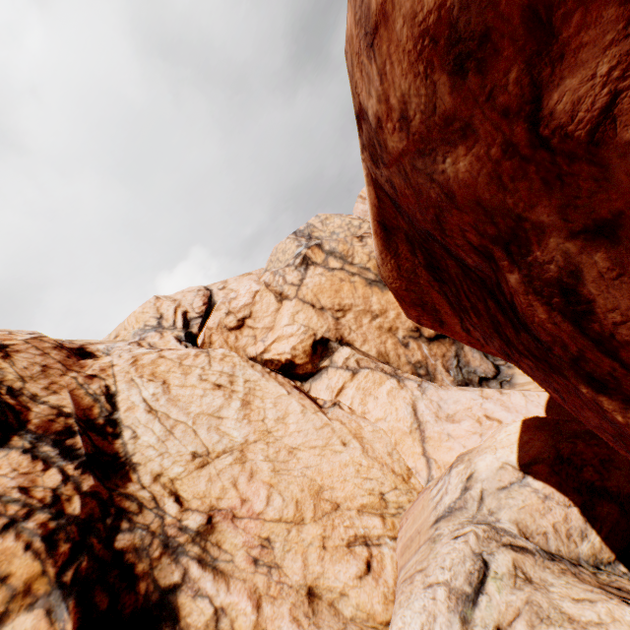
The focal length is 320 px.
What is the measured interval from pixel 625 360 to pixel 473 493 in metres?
9.01

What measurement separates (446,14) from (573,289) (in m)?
1.63

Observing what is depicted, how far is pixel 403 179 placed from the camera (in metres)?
2.59

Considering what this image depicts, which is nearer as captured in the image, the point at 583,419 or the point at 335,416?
the point at 583,419

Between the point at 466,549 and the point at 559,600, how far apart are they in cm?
187

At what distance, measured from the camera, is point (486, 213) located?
2.04m

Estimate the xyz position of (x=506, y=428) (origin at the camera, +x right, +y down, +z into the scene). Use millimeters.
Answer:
(6178, 3669, 10164)

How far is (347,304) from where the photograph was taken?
76.6ft

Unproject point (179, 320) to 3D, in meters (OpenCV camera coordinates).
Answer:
(-10.74, 0.43, 24.98)

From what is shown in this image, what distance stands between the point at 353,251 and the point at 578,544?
68.9 feet

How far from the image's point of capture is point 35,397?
44.7 ft

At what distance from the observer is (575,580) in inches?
282

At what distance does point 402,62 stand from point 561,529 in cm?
1126

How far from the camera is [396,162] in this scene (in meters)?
2.49

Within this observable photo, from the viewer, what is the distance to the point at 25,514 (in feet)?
30.3

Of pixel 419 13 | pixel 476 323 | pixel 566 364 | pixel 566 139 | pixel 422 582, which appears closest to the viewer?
pixel 566 139

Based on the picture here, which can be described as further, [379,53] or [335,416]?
[335,416]

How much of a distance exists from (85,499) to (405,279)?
12.7 m

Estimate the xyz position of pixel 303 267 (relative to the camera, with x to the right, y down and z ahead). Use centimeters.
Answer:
(-90, -380, 2508)

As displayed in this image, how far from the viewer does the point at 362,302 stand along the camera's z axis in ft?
77.3

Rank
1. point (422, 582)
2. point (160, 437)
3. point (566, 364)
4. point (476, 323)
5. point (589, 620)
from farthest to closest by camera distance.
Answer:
point (160, 437)
point (422, 582)
point (589, 620)
point (476, 323)
point (566, 364)

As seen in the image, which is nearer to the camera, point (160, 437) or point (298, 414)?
point (160, 437)

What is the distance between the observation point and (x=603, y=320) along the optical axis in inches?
73.8
